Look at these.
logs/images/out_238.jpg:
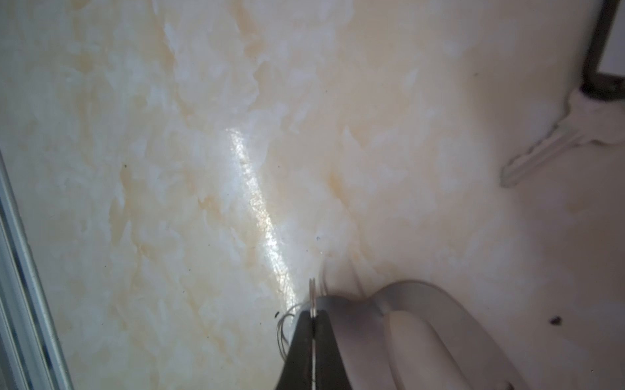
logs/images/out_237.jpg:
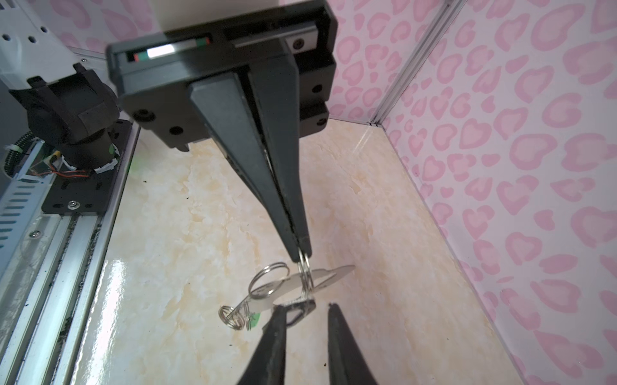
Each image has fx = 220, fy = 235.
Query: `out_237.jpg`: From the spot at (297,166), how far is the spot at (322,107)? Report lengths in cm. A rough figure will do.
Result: The distance is about 7 cm.
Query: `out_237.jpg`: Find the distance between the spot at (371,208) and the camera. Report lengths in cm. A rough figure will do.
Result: The depth is 54 cm.
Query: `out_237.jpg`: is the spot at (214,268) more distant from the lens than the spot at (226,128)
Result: Yep.
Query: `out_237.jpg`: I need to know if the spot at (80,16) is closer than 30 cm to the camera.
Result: Nope.
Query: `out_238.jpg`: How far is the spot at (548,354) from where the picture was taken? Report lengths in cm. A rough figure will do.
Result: Roughly 9 cm from the viewpoint.
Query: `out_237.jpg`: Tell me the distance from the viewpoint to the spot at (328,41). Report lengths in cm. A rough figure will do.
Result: Approximately 11 cm.
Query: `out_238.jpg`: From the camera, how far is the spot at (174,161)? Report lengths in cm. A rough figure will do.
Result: Roughly 13 cm from the viewpoint.
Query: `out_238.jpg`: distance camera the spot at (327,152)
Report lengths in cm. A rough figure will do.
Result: Roughly 11 cm.
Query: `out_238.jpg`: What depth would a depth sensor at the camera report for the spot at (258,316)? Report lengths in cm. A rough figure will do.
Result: Somewhere near 12 cm.
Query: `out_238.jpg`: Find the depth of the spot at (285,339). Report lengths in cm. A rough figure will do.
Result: I'd estimate 12 cm.
